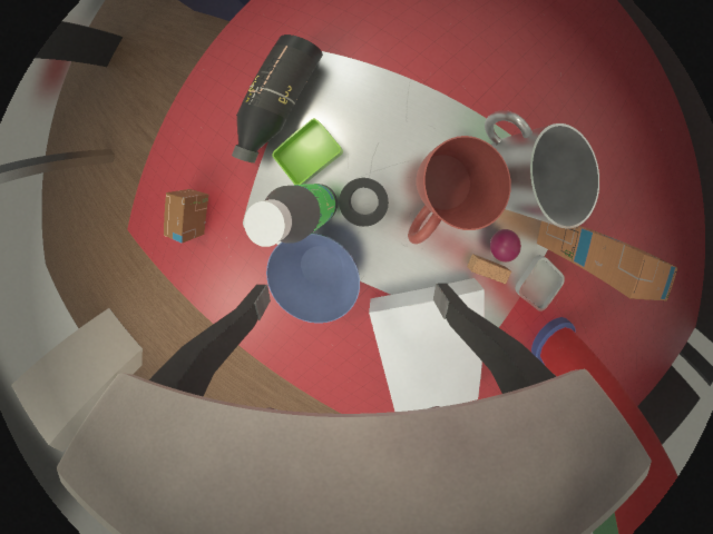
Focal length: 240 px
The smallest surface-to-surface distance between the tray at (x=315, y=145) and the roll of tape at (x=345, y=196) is 3 centimetres.
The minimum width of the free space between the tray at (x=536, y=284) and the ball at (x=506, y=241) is 5 centimetres.
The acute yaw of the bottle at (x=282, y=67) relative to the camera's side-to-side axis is 63 degrees.
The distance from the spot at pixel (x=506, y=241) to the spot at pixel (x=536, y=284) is 11 centimetres.
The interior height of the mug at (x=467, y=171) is 8 centimetres.
